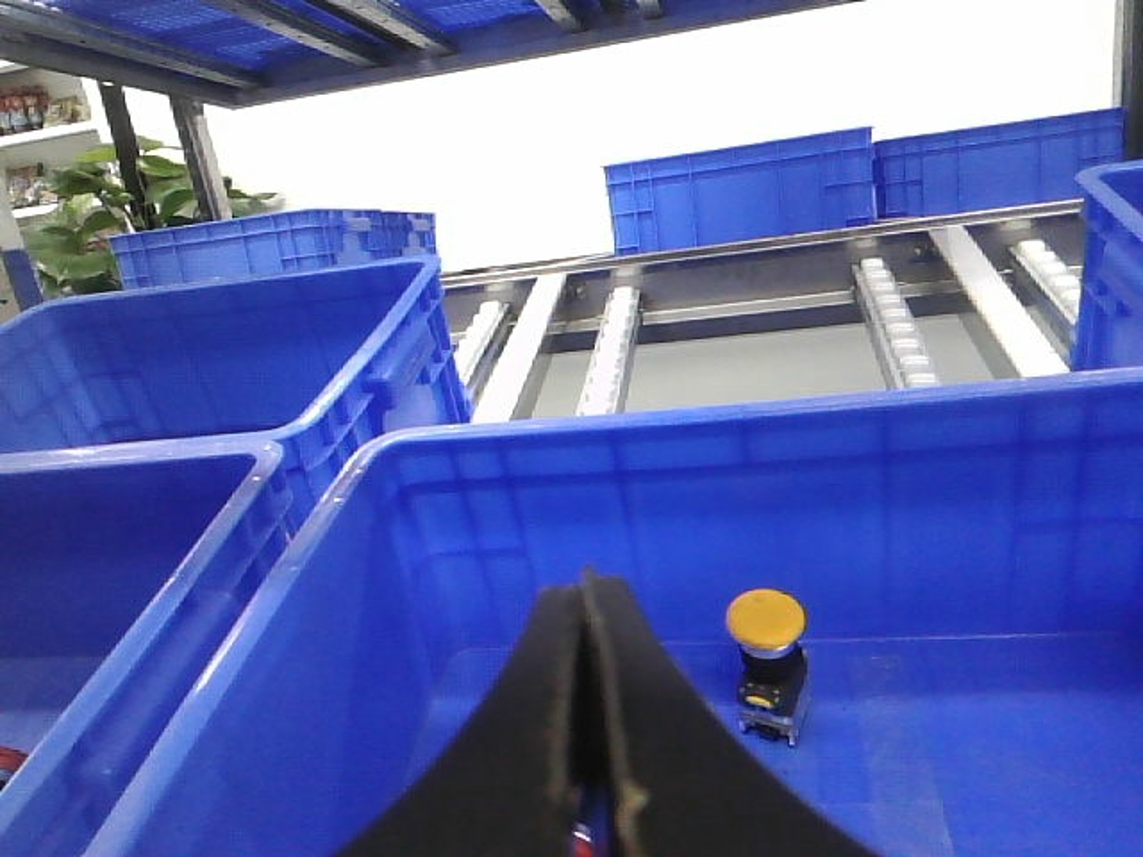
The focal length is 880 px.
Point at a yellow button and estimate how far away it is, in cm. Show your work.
Location: (763, 616)
Edges: (727, 620), (804, 620)
Size in the image = 804 - 727 = 77 px
True size ≈ 3.7 cm
Distance = focal length · true size / size in the image = 880 · 3.7 / 77 = 42.3 cm
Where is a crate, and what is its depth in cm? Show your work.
Location: (808, 183)
Edges: (612, 209), (872, 175)
Size in the image = √((872 - 612)² + (209 - 175)²) = 262 px
True size ≈ 41.9 cm
Distance = focal length · true size / size in the image = 880 · 41.9 / 262 = 140.7 cm
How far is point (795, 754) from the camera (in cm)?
46.4
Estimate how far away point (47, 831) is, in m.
0.318
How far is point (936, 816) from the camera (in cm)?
42.0
